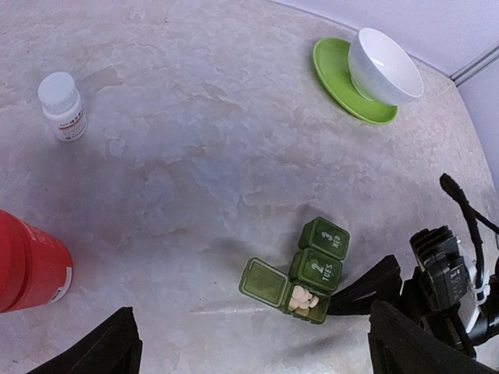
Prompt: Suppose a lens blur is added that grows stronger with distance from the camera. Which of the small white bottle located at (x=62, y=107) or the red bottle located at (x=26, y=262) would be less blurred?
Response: the red bottle

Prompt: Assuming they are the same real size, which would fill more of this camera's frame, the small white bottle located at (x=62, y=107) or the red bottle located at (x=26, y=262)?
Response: the red bottle

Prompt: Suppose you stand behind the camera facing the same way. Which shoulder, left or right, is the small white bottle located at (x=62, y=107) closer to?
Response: left

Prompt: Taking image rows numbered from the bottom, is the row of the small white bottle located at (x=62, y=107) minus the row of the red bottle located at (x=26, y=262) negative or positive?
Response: positive

